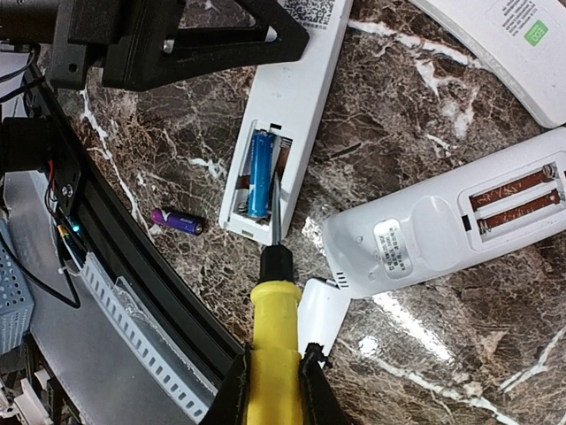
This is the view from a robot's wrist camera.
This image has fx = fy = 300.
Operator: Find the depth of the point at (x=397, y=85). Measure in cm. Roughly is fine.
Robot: 13 centimetres
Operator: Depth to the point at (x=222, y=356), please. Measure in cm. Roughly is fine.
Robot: 21 centimetres
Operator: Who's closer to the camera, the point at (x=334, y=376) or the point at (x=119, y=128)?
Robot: The point at (x=334, y=376)
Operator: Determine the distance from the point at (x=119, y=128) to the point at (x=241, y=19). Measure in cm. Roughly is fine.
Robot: 14 centimetres
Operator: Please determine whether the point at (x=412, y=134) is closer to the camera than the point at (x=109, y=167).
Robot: Yes
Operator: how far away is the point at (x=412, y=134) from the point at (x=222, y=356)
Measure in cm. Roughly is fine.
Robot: 20 centimetres
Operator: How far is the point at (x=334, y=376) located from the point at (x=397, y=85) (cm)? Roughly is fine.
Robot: 17 centimetres
